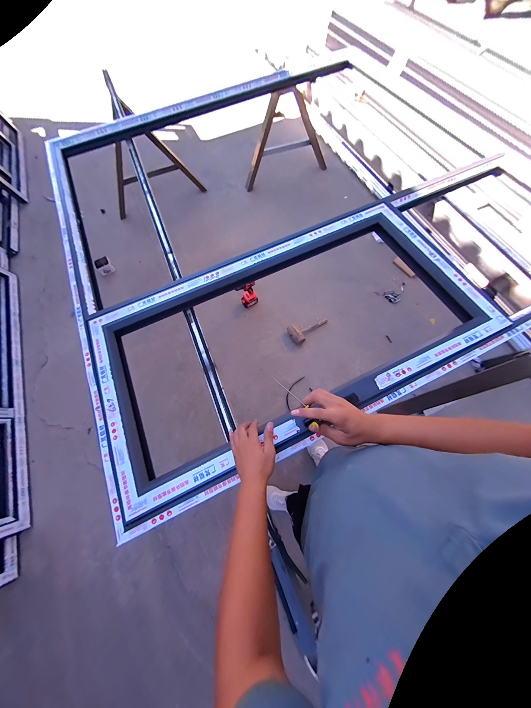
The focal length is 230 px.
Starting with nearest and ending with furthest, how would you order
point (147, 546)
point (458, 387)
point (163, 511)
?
point (163, 511), point (458, 387), point (147, 546)

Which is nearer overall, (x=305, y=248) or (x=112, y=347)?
(x=112, y=347)

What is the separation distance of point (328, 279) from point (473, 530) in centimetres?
195.2

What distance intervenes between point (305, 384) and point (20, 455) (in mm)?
1966

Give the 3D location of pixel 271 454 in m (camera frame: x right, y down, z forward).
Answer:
(0.014, 0.226, 0.517)

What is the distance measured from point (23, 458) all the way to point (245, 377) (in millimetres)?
1552

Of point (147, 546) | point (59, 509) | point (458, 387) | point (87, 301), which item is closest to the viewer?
point (87, 301)

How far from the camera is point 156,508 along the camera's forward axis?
0.598 meters

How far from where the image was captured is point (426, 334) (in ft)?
5.902

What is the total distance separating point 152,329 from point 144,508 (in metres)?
1.277

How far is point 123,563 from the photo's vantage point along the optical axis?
1.380 meters

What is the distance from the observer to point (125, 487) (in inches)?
24.19

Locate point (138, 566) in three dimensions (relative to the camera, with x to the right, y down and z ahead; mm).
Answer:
(-699, 1168, 1260)

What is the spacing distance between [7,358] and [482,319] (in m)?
2.994

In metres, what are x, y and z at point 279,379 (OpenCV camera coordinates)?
(0.105, 0.187, 1.671)

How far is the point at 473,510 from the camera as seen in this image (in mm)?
188

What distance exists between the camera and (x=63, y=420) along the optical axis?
1.650 metres

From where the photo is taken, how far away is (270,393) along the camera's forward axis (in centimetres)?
162.9

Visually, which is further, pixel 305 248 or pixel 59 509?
pixel 59 509

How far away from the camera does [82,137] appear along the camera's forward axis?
1.436 m

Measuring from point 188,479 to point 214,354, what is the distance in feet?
3.630

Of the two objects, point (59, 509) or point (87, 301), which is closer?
point (87, 301)

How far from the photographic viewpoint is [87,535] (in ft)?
4.704
